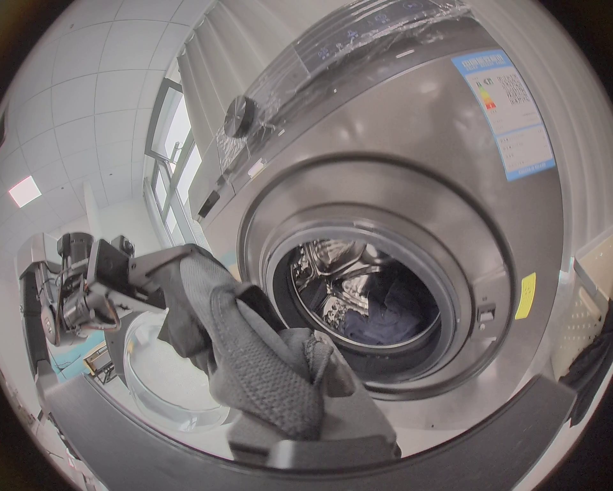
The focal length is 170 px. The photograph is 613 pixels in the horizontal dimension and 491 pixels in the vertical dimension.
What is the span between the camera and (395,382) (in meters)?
0.22

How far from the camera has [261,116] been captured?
163mm

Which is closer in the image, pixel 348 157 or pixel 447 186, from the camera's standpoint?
pixel 447 186

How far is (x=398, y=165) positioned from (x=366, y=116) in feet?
0.17

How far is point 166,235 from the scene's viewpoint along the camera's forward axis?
2901mm

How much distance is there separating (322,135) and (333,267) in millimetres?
481

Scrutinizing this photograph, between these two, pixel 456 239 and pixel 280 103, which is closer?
pixel 456 239

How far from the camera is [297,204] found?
0.684 feet

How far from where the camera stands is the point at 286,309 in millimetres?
342

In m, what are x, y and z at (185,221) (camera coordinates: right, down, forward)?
(-1.998, -0.389, 2.347)

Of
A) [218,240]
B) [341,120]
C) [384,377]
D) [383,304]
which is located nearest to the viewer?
[341,120]

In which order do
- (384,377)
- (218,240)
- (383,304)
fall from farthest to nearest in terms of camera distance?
(383,304)
(218,240)
(384,377)

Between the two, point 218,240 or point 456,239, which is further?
point 218,240

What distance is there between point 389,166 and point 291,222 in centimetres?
14.1

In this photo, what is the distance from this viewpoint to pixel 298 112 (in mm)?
145

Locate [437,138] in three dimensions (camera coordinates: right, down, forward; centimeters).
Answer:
(10.5, -8.6, 9.7)

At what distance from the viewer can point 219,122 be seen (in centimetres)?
86.1

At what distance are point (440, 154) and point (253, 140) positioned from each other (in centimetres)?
20.3

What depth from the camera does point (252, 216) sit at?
25.7 cm

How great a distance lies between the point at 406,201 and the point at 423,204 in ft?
0.05

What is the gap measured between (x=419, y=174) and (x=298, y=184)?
0.431 ft

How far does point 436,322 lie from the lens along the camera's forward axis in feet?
0.72

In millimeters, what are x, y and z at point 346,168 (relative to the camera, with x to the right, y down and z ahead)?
(40, -77, 155)
